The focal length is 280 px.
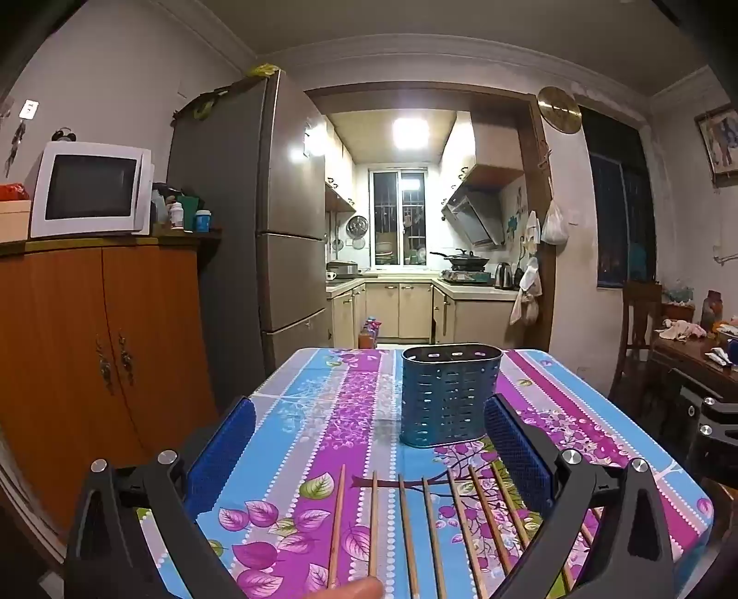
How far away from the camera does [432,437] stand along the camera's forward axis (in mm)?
390

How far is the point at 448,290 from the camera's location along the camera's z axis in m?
1.972

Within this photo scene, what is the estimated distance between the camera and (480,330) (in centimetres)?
179.6

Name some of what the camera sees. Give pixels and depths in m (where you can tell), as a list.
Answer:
- blue perforated utensil holder (450, 395): 0.374 m
- flowered tablecloth (323, 414): 0.497 m
- wooden cabinet (101, 344)
- microwave (91, 188)
- grey fridge (258, 207): 0.897 m

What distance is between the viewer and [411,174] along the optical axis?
11.640ft

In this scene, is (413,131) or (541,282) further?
(413,131)

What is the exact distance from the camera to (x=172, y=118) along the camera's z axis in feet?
2.943

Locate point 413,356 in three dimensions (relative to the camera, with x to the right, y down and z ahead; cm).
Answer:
(7.1, 6.6, 43.2)

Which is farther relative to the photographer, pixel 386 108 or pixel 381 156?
pixel 381 156

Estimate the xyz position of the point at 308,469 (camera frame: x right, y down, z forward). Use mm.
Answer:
(-82, 214, 344)

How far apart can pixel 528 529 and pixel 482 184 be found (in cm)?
240.2

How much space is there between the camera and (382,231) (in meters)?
3.770

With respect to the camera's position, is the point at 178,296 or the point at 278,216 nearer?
the point at 178,296

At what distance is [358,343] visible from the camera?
2883mm

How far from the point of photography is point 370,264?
146.68 inches

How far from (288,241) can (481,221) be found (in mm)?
1822

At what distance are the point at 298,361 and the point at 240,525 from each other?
0.551 m

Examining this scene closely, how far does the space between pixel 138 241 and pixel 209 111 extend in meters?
0.744
